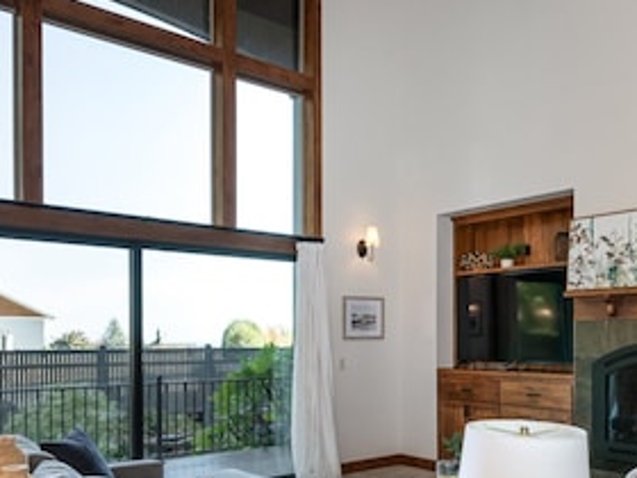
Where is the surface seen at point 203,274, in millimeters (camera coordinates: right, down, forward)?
(-984, 346, 6035)

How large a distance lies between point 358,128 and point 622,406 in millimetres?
3791

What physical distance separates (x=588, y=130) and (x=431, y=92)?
6.65 ft

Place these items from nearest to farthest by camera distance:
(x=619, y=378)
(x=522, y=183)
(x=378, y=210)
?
(x=619, y=378) < (x=522, y=183) < (x=378, y=210)

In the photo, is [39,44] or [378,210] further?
[378,210]

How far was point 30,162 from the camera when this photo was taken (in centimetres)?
526

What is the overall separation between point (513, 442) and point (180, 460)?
4.58 metres

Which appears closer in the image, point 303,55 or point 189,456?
point 189,456

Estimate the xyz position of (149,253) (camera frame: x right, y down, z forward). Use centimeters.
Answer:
(-138, 16, 576)

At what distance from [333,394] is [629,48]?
4.02m

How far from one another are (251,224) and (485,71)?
8.86 feet

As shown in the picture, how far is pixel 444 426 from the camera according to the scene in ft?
21.1

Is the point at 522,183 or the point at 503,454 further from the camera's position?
the point at 522,183

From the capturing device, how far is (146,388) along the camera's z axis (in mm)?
5582

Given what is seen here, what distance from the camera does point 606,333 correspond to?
5.18 m

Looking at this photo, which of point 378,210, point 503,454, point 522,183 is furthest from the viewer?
point 378,210

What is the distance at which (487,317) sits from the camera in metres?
6.56

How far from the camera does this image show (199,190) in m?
6.12

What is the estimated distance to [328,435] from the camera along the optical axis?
243 inches

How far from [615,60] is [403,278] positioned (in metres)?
2.97

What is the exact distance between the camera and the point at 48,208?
5.25 metres

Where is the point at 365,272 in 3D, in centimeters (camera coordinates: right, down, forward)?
(51, 37, 692)

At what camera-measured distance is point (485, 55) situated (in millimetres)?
6610
